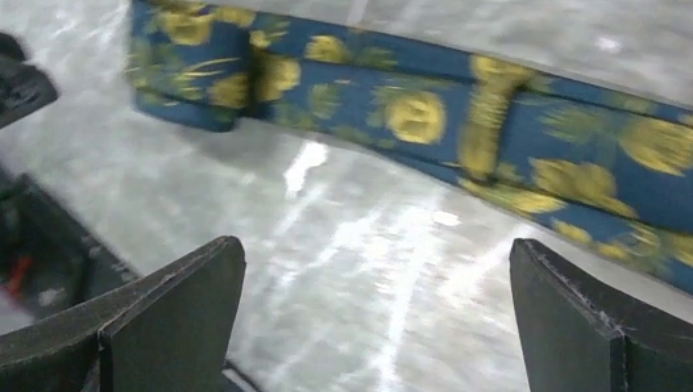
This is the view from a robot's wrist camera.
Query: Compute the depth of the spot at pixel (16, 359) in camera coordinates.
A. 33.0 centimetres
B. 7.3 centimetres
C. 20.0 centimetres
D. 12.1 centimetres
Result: B. 7.3 centimetres
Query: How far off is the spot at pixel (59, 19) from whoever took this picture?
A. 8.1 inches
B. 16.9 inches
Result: B. 16.9 inches
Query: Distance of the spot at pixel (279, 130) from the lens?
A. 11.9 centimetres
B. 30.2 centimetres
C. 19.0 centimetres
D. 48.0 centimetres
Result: B. 30.2 centimetres
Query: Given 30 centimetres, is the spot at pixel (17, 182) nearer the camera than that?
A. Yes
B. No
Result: B. No
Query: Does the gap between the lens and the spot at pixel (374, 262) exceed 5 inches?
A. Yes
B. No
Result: A. Yes
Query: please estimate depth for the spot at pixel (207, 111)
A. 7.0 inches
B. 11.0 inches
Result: B. 11.0 inches
